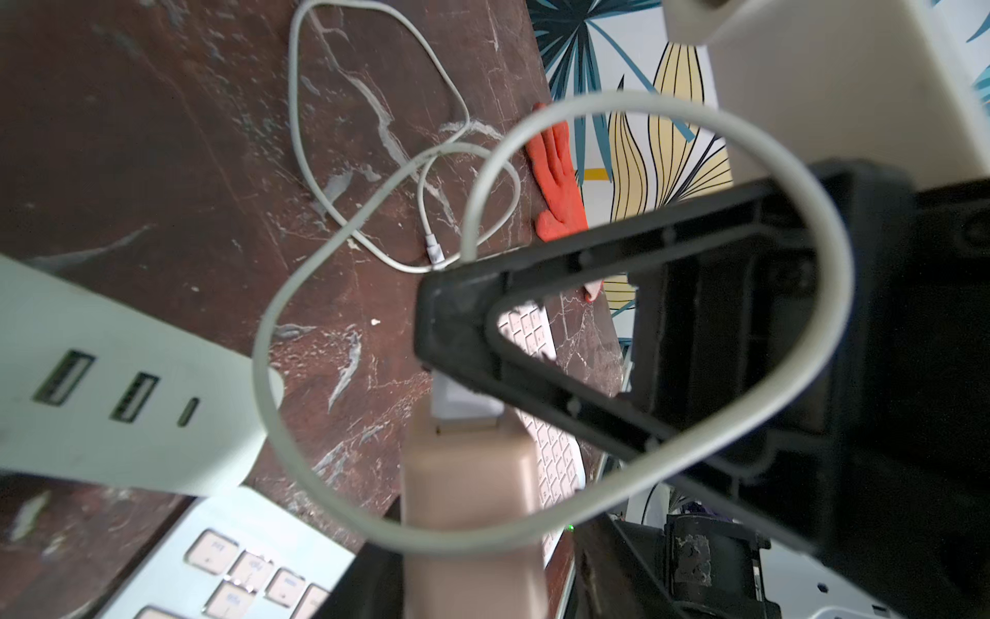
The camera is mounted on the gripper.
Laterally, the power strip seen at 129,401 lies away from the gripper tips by 3.9 inches left.
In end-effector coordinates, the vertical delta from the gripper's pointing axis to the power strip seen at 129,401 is 1.0 inches up.
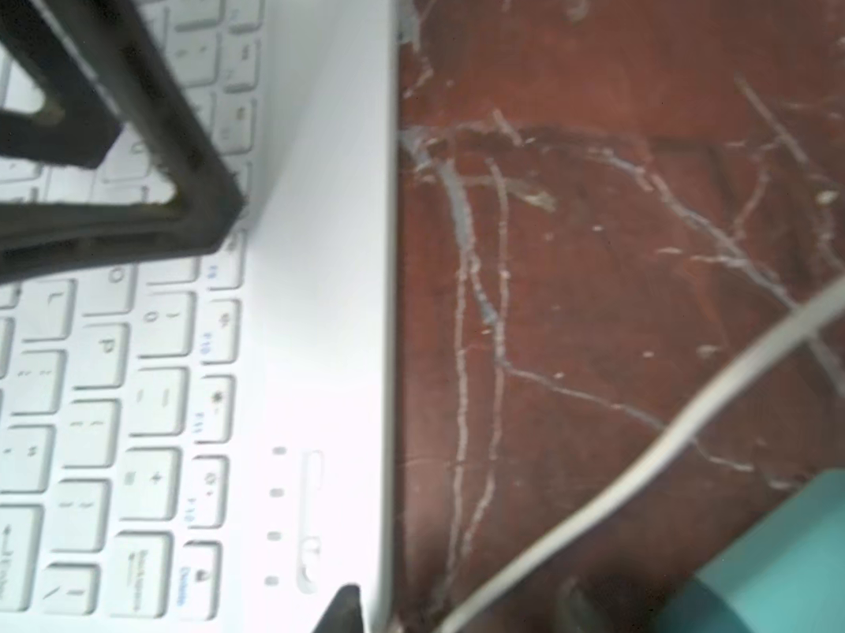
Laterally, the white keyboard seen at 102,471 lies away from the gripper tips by 3.2 inches left.
